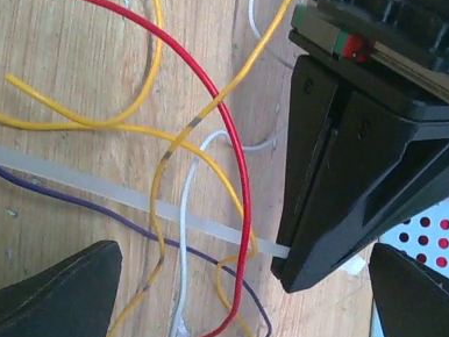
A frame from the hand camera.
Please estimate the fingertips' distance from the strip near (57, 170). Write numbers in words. sixty-two millimetres
